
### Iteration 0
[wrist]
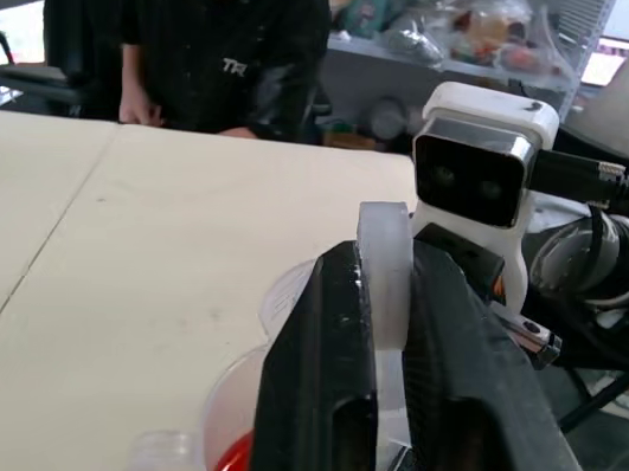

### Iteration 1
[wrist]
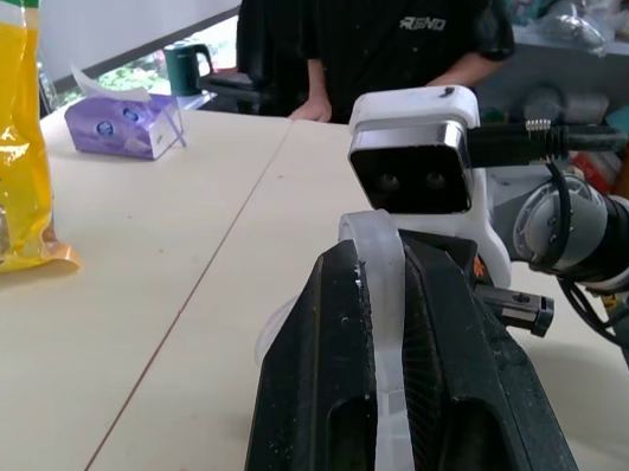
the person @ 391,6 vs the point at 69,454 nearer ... The point at 69,454.
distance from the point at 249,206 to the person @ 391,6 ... 60.4 cm.
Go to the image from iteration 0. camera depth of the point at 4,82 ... 97.8 cm.
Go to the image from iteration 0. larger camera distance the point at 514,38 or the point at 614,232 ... The point at 514,38.
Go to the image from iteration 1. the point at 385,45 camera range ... 93.2 cm.
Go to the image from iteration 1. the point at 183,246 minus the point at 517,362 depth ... 41.1 cm.
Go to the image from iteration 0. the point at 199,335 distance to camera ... 33.3 cm.
